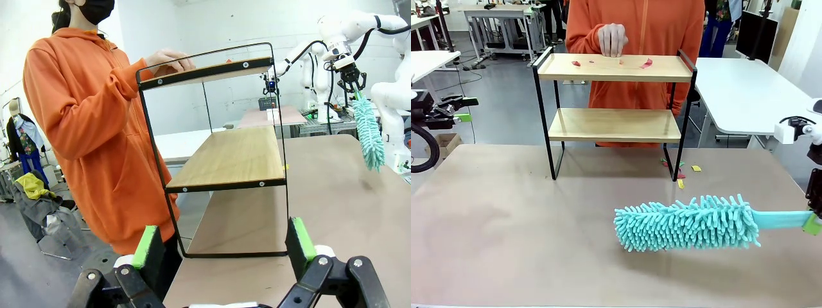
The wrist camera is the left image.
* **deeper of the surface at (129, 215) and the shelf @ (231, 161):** surface at (129, 215)
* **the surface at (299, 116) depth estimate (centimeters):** 197.3
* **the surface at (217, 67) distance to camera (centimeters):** 30.8
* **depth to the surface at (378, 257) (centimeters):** 30.8
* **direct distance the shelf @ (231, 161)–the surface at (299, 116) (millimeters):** 1753
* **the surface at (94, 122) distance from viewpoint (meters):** 0.423
